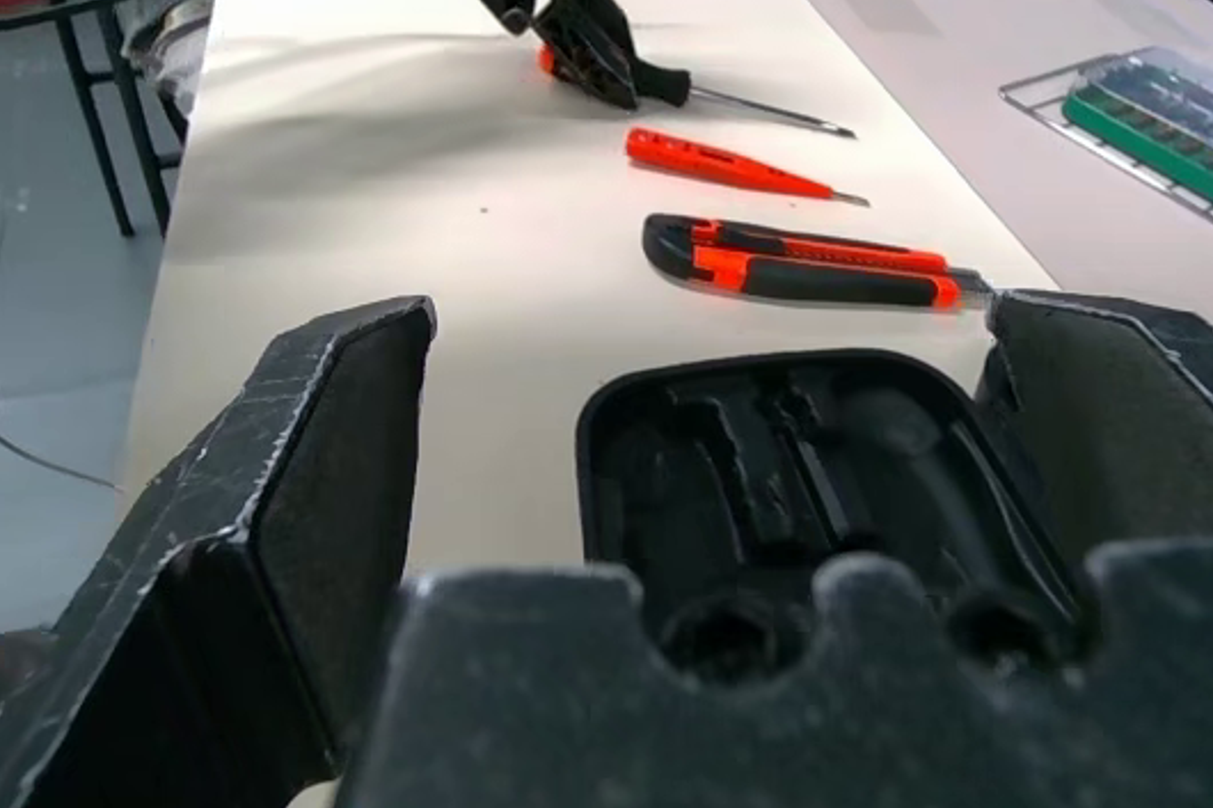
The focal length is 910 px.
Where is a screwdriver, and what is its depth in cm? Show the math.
Pixel: (676, 154)
Edge pixels: (628, 142), (860, 205)
Size in pixels = sqrt((860 - 628)^2 + (205 - 142)^2) = 240 px
True size: about 11.6 cm
Distance = focal length * true size / size in pixels = 910 * 11.6 / 240 = 44.0 cm
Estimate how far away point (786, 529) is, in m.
0.268
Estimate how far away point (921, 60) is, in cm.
58.6
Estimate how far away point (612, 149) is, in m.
0.450
